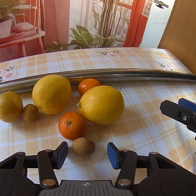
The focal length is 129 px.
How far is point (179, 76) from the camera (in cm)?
26.9
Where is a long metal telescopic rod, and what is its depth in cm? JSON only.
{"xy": [106, 74], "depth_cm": 22.5}
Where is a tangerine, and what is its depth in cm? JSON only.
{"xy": [72, 125], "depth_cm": 15.6}
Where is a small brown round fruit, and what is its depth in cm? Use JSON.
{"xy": [83, 147], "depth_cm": 14.9}
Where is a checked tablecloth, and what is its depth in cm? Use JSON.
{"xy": [149, 129], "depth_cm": 19.7}
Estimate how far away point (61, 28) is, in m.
0.480
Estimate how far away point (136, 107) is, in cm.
21.9
